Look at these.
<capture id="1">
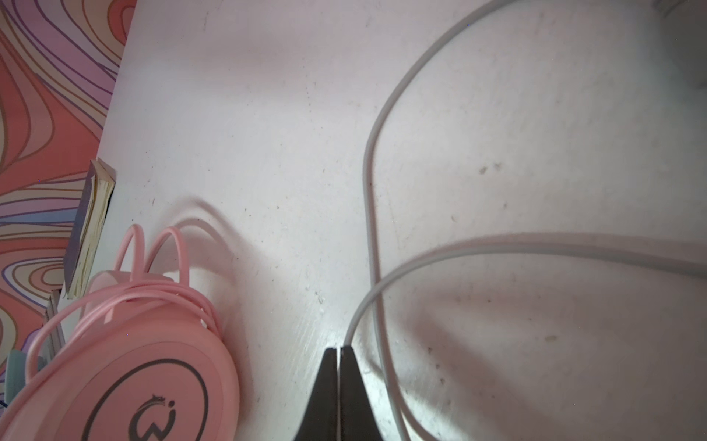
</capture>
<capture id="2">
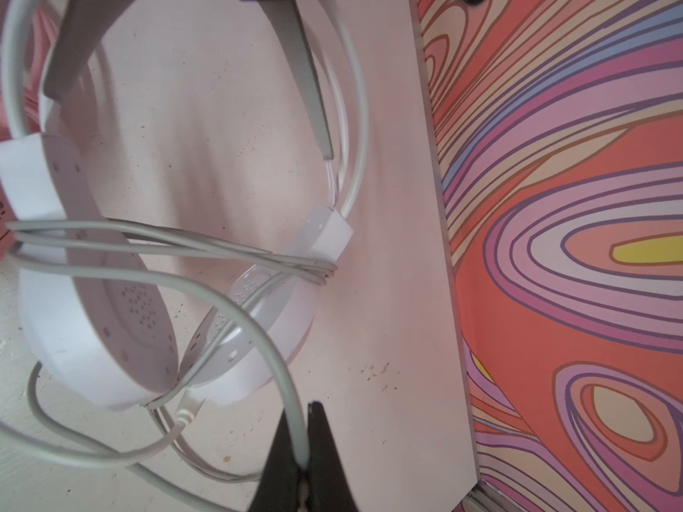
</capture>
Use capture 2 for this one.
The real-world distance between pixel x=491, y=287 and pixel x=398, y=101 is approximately 30 centimeters.
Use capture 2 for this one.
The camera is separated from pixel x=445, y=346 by 49 centimeters.
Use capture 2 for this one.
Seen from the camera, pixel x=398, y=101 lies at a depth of 40 centimeters.
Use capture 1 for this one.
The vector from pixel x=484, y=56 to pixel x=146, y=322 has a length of 22 centimeters.
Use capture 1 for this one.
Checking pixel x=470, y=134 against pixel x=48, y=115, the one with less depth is pixel x=470, y=134.
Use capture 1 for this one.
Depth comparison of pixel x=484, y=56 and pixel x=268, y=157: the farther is pixel x=268, y=157.
